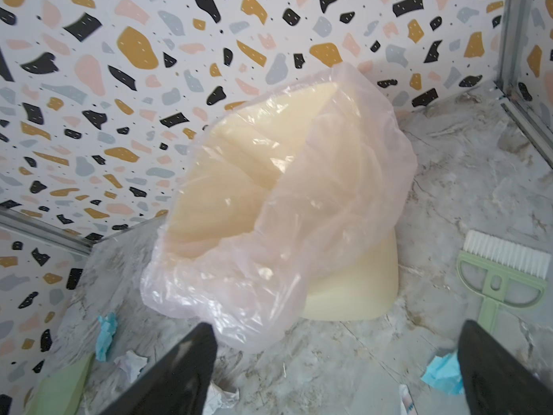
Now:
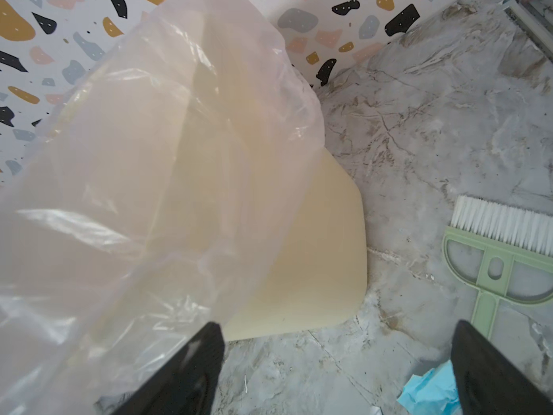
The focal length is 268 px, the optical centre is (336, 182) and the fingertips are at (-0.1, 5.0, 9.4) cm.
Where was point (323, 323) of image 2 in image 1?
[364, 316]
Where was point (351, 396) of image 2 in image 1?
[382, 377]
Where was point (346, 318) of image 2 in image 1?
[378, 316]
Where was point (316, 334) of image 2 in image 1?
[351, 329]
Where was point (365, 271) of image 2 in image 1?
[397, 280]
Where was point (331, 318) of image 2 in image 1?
[370, 314]
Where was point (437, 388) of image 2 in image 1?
[453, 367]
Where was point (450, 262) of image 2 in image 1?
[463, 277]
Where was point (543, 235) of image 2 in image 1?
[529, 261]
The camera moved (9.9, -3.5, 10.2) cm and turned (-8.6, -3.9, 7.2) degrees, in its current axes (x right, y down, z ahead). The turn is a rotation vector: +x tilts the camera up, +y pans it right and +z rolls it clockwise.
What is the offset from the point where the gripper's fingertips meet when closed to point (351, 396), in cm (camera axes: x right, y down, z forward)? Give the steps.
In image 1: (382, 377)
Lens distortion: small
Corrected for the turn = (382, 377) rotated by (8.6, 3.9, -7.2) degrees = (416, 316)
Shift in y = 316 - 396 = -80 px
Pixels from centre = 316 - 182 = 134 px
Depth = (focal length * move down - pixels from centre * move ahead) / shift = (268 * (-3.5) - 134 * 10.2) / (-80) = (-938 - 1366.8) / (-80) = -2304.8 / (-80) = 28.8 cm
Right of the camera ~ 1.6 cm
Down from the camera ~ 21.5 cm
Offset = (right, down, depth) - fingertips = (1.6, 21.5, 28.8) - (-0.1, 5.0, 9.4) = (1.7, 16.5, 19.4) cm
Between the fingers? no
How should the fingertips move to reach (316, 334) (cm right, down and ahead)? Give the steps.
In image 1: (351, 329)
Lens distortion: small
Corrected for the turn = (351, 329) rotated by (8.6, 3.9, -7.2) degrees = (383, 277)
Shift in x = 383 - 316 = 67 px
Pixels from centre = 383 - 336 = 47 px
Depth = (focal length * move right - pixels from centre * move ahead) / shift = (268 * 9.9 - 47 * 10.2) / 67 = (2653.2 - 479.4) / 67 = 2173.8 / 67 = 32.4 cm
Right of the camera ~ -2.5 cm
Down from the camera ~ 17.2 cm
Offset = (right, down, depth) - fingertips = (-2.5, 17.2, 32.4) - (-0.1, 5.0, 9.4) = (-2.4, 12.2, 23.0) cm
Between the fingers? no
